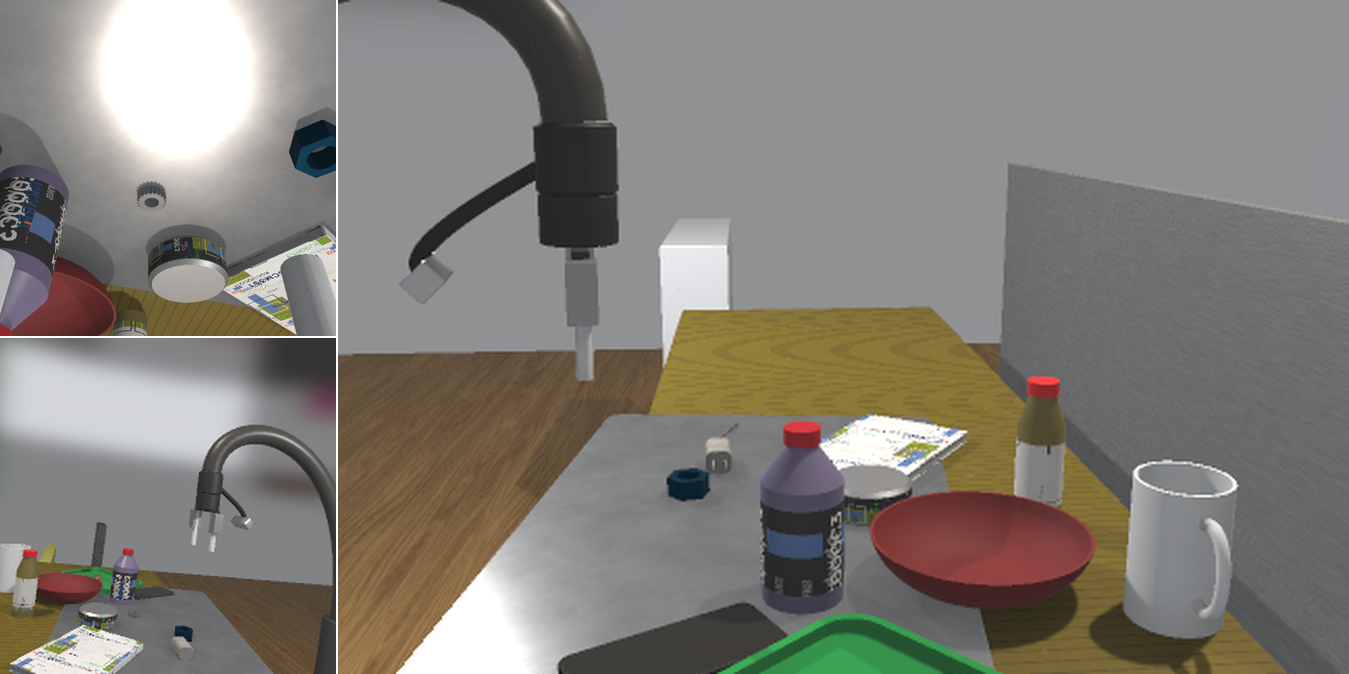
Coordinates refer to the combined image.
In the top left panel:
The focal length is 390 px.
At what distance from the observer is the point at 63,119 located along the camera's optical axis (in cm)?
30.5

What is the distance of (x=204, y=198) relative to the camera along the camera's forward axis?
1.224 feet

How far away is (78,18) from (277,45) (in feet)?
0.43

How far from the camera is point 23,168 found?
333 millimetres

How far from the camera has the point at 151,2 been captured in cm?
24.5

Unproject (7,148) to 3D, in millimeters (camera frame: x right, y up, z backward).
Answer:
(-135, 16, -324)

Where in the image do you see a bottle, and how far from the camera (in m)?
(25, 234), 0.289 m

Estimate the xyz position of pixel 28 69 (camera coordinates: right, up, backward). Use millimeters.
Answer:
(-99, 70, -273)

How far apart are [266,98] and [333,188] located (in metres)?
0.13

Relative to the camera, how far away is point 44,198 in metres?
0.32

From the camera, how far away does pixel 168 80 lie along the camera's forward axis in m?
0.28

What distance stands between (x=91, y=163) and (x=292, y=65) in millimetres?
177

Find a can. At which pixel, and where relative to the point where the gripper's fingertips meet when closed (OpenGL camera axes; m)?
(187, 269), offset (0.025, -0.072, -0.271)

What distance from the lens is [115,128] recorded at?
12.29 inches

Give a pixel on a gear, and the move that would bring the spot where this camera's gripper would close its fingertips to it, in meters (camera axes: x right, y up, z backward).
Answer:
(151, 194), offset (-0.008, 0.006, -0.230)

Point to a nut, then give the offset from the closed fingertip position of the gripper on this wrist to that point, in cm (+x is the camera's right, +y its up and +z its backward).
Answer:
(323, 157), offset (13.4, 3.8, -20.6)

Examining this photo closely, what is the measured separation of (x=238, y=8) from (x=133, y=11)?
0.217 ft

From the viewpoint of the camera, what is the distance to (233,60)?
0.27 metres
